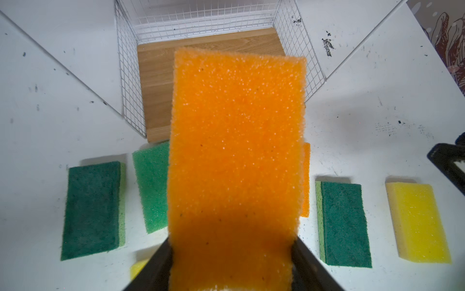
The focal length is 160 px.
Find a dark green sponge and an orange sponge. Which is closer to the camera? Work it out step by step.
Dark green sponge: pixel (344, 245), depth ≈ 24.9 cm
Orange sponge: pixel (236, 168), depth ≈ 8.1 cm
Comparison: 8.1 < 24.9
Closer: orange sponge
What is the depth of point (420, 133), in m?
0.340
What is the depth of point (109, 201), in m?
0.233
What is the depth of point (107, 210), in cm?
23.0
